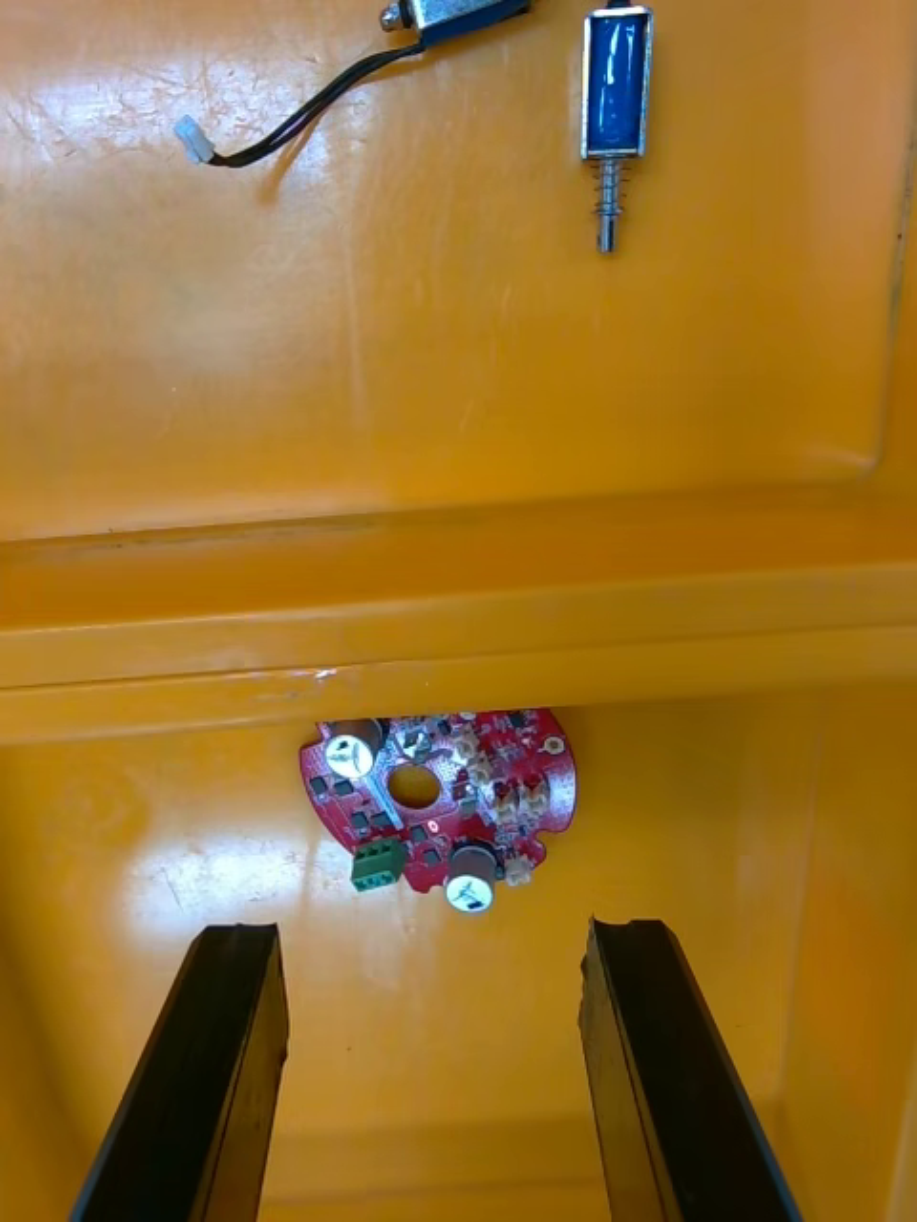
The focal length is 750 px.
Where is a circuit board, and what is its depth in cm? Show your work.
Position in the image: (497, 783)
Endpoints: (317, 813), (575, 792)
Apparent span = sqrt((575 - 317)**2 + (813 - 792)**2) = 259 px
Real span ~ 8.8 cm
Depth = focal length * real span / apparent span = 750 * 8.8 / 259 = 25.5 cm
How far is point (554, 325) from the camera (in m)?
0.211
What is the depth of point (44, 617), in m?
0.175
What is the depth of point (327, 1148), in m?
0.320
